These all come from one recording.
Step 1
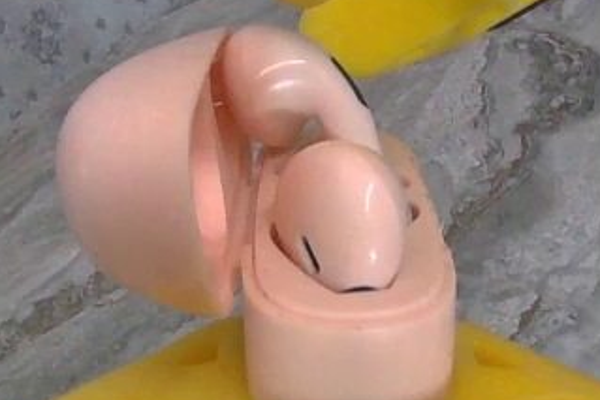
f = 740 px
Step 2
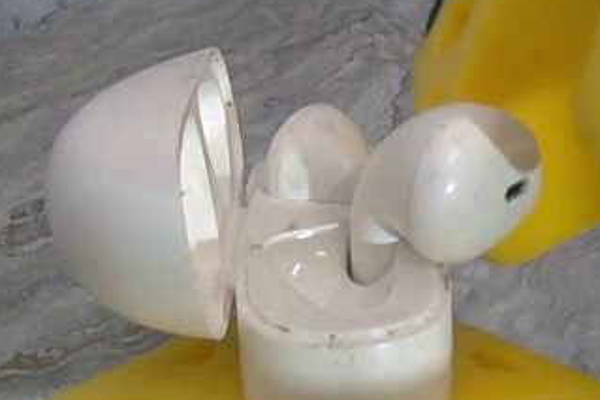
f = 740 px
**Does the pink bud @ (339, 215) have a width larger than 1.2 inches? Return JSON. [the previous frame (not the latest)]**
{"answer": false}

